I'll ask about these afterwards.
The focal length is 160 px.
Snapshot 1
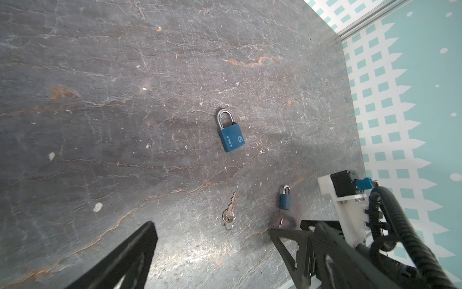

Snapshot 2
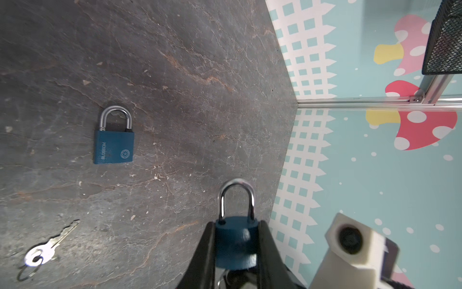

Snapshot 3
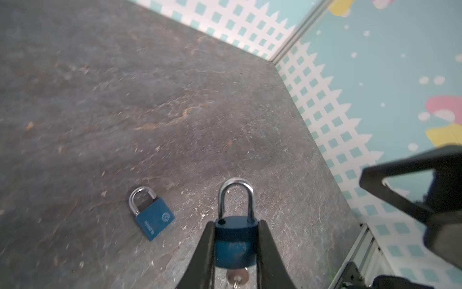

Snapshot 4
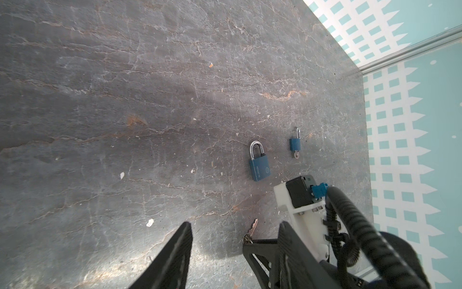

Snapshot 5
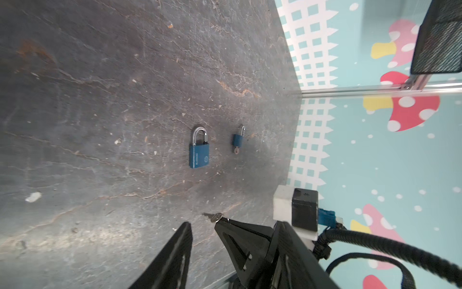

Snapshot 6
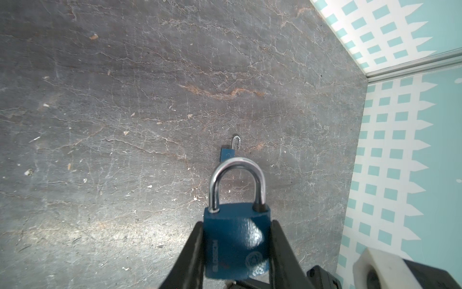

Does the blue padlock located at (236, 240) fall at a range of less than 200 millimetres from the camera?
yes
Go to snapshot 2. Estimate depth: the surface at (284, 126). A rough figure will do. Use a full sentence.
The range from the camera to the surface at (284, 126) is 664 millimetres.
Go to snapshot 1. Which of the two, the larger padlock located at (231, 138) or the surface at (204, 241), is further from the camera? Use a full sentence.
Of the two, the larger padlock located at (231, 138) and the surface at (204, 241), the farther is the larger padlock located at (231, 138).
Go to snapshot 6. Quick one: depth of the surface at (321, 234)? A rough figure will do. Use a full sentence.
The surface at (321, 234) sits 460 millimetres from the camera.
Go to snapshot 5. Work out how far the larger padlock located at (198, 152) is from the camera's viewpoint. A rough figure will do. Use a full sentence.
The depth at the larger padlock located at (198, 152) is 265 millimetres.
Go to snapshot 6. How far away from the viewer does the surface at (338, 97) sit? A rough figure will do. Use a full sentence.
The surface at (338, 97) sits 491 millimetres from the camera.
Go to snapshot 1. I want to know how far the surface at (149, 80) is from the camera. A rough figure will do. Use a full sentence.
The depth of the surface at (149, 80) is 211 millimetres.
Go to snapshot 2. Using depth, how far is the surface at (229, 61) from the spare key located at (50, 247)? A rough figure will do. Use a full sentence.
A string stretched from the surface at (229, 61) to the spare key located at (50, 247) would measure 363 millimetres.
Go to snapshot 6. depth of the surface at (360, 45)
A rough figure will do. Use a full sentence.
The surface at (360, 45) has a depth from the camera of 532 millimetres.
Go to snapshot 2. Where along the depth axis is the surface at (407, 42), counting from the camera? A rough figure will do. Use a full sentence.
Measured from the camera, the surface at (407, 42) is 449 millimetres away.
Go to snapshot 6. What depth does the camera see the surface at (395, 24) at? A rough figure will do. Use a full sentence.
The distance between the lens and the surface at (395, 24) is 443 millimetres.
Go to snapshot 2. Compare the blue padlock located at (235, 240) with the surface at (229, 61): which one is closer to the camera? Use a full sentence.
Of the blue padlock located at (235, 240) and the surface at (229, 61), the one in front from the camera's view is the blue padlock located at (235, 240).
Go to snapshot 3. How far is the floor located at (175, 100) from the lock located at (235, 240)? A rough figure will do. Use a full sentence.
Taking depth into account, the floor located at (175, 100) and the lock located at (235, 240) are 308 millimetres apart.
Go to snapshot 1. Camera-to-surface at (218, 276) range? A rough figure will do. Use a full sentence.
The photo places the surface at (218, 276) at a depth of 217 millimetres.
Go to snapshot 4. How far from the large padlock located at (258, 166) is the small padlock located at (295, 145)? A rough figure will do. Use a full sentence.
The direct distance between the small padlock located at (295, 145) and the large padlock located at (258, 166) works out to 123 millimetres.
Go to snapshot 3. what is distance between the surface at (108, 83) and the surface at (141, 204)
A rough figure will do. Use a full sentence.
As the crow flies, the surface at (108, 83) to the surface at (141, 204) is 197 millimetres.
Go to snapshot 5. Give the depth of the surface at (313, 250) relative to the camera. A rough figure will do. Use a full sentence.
The camera sees the surface at (313, 250) at a depth of 167 millimetres.
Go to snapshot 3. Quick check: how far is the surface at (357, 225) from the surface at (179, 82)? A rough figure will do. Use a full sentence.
The distance of the surface at (357, 225) from the surface at (179, 82) is about 667 millimetres.
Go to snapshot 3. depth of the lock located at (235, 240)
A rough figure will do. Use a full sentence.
From where the picture was taken, the lock located at (235, 240) is about 77 millimetres away.
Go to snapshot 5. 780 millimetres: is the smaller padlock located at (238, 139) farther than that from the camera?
no
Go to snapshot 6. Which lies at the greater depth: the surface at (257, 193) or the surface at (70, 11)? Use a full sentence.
Ranking the surface at (257, 193) and the surface at (70, 11) by depth, the farther comes out as the surface at (70, 11).
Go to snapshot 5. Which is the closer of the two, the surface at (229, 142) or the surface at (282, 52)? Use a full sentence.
Of the surface at (229, 142) and the surface at (282, 52), the camera is closer to the surface at (229, 142).
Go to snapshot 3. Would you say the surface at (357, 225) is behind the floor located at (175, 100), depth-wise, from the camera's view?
yes
